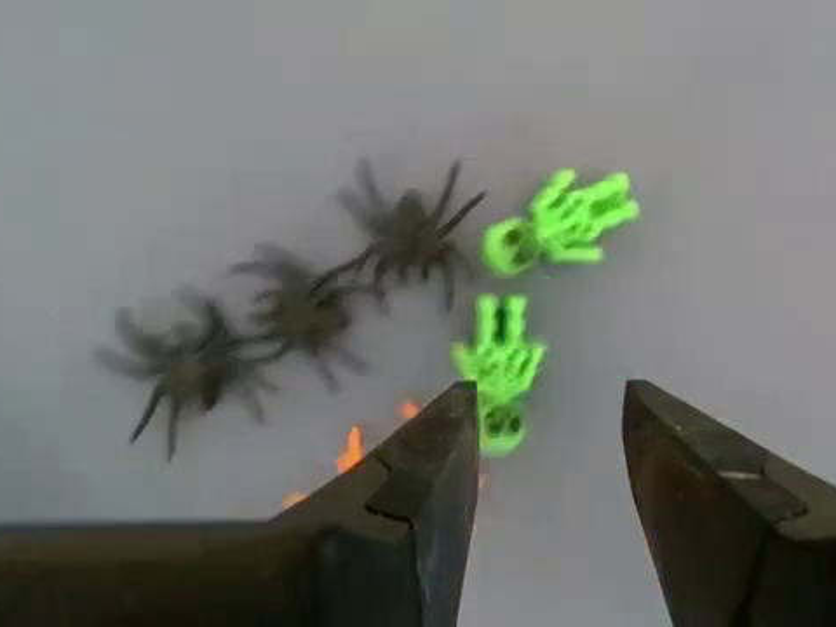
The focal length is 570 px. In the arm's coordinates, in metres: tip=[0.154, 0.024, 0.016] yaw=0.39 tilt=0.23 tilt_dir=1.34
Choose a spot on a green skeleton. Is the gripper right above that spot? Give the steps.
Green skeleton: pixel (504, 370)
Spot straight below the gripper: (539, 380)
Gap right in the picture ≈ -0.008 m
Gap up in the picture ≈ 0.003 m
Picture right, in the arm's axes = (cos(yaw), sin(yaw)) = (cos(0.39), sin(0.39)) = (0.925, 0.380)
Picture up, in the arm's axes = (-sin(yaw), cos(yaw)) = (-0.380, 0.925)
Move = gap right · picture right + gap up · picture up = -0.008 · (0.925, 0.380) + 0.003 · (-0.380, 0.925) = (-0.009, 0.000) m
New position = tip + move = (0.154, 0.024) + (-0.009, 0.000) = (0.145, 0.024) m
Length of the move = √((-0.009)² + 0.000²) = 0.009 m
Lined up (within 0.02 m)? 0.009 < 0.02, so yes
